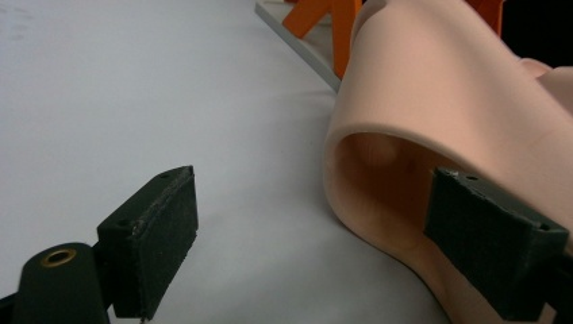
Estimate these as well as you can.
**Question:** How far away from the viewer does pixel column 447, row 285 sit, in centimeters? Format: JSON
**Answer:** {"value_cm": 13.6}

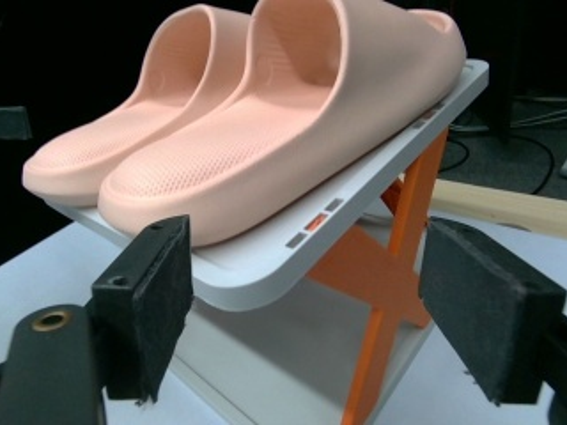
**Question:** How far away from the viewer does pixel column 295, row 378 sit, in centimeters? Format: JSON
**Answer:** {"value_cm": 28.9}

